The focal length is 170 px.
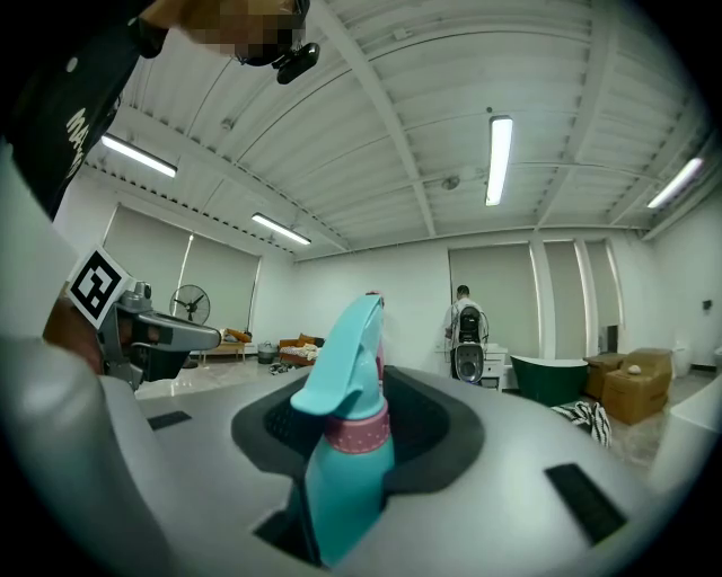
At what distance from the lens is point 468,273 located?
2.700 m

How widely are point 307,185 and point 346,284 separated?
2222 millimetres

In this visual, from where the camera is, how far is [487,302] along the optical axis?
96.70 inches

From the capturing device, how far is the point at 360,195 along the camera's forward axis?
229.8 cm

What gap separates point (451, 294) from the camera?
276.0 cm

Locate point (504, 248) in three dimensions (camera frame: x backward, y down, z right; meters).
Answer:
(-2.458, -0.628, 2.515)

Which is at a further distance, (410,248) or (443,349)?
(410,248)

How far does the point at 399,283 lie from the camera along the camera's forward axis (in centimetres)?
321.7

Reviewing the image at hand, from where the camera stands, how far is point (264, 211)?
270.9 cm

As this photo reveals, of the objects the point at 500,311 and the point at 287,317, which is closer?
the point at 500,311

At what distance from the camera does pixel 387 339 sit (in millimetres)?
3086

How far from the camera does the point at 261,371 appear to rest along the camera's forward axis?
105.27 inches

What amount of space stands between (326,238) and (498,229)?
309.3 cm

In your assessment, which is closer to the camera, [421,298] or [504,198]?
[504,198]

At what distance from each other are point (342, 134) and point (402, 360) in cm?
335.4

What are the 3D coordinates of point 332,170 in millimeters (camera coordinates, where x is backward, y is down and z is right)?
(-1852, -1396, -370)

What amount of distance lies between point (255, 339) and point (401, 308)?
3.515 metres
